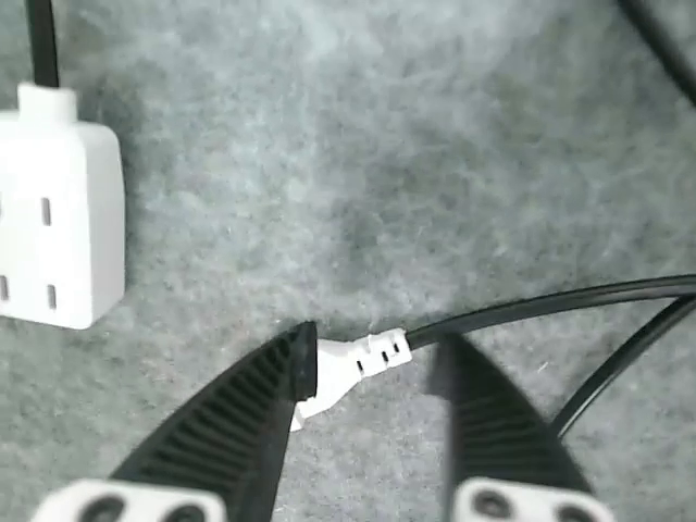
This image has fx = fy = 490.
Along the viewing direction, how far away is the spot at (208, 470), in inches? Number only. 3
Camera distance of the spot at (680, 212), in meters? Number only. 0.13
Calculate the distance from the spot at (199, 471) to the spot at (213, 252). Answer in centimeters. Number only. 7
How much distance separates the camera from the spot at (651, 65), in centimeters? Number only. 12
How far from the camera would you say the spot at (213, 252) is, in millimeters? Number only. 145
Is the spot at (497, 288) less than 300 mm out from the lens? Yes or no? Yes.
